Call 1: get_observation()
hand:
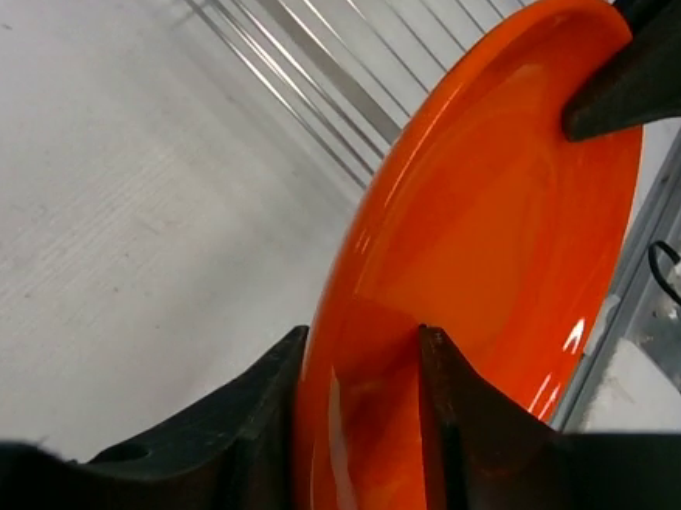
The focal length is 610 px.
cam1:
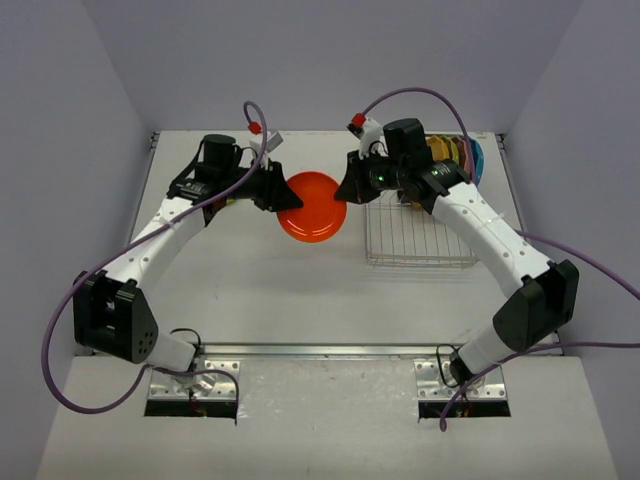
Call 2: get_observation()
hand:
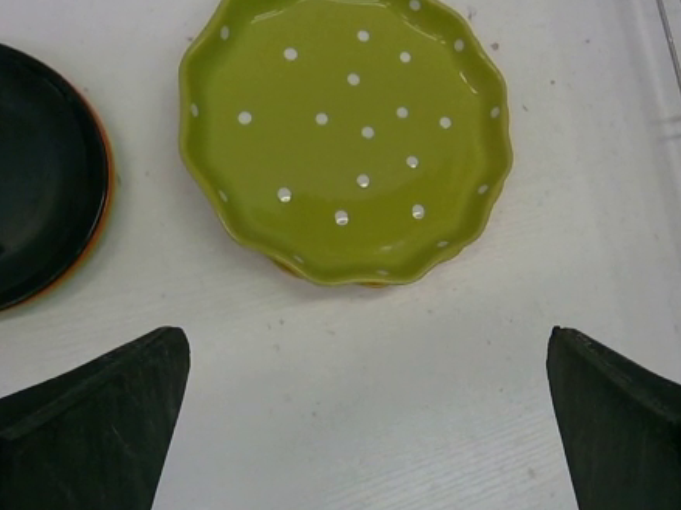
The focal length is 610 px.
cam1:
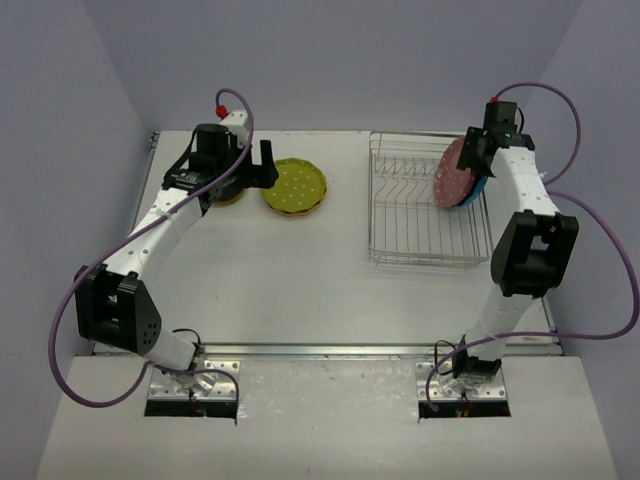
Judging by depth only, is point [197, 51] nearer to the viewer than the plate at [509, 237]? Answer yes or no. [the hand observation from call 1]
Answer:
no
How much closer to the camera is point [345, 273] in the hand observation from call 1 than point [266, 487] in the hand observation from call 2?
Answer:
240 millimetres
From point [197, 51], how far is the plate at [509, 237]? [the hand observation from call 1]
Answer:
299 millimetres
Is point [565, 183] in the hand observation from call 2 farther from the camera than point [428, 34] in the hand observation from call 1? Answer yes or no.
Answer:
no
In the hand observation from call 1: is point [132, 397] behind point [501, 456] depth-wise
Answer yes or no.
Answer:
yes
